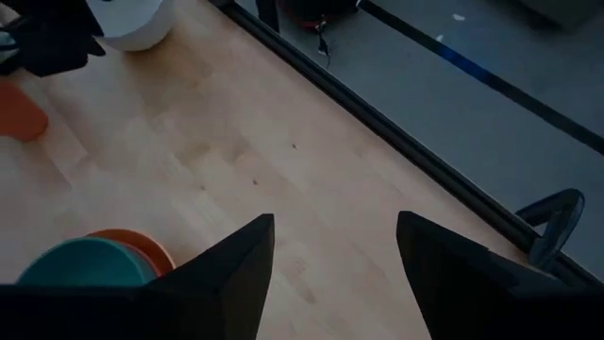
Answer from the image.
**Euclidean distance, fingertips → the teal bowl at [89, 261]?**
32.5 cm

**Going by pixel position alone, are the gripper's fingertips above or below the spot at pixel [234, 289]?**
above

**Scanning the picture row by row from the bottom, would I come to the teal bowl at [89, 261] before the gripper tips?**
yes

